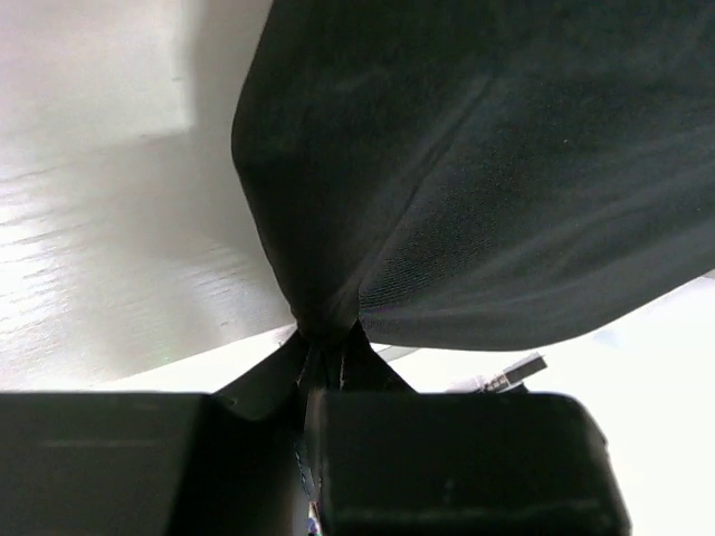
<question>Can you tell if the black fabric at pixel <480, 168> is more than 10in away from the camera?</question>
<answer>no</answer>
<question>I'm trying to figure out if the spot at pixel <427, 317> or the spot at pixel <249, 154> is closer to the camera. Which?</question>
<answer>spot at pixel <249, 154></answer>
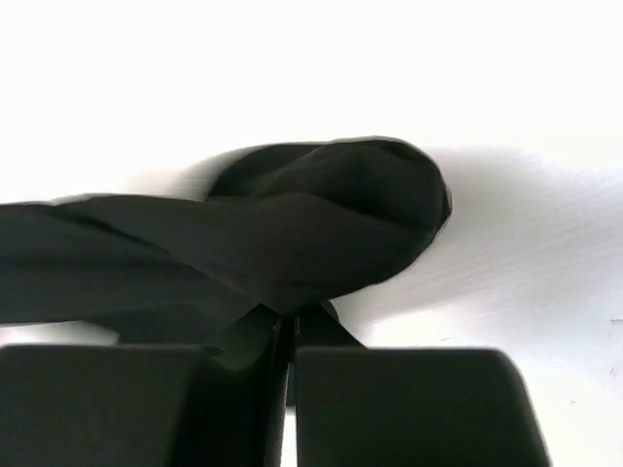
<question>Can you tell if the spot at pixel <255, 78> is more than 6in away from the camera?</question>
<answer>yes</answer>
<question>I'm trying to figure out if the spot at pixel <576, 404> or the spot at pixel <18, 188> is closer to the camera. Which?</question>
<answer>spot at pixel <576, 404></answer>
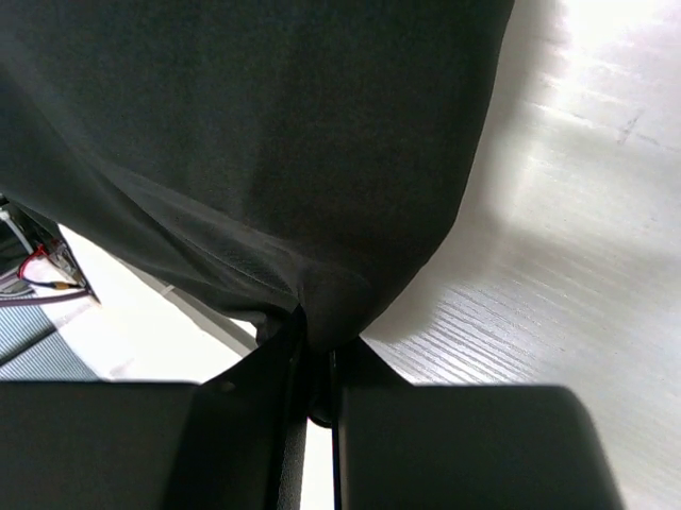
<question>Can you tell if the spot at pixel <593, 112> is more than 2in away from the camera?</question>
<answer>yes</answer>
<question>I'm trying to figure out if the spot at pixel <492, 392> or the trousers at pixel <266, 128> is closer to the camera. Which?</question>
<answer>spot at pixel <492, 392></answer>
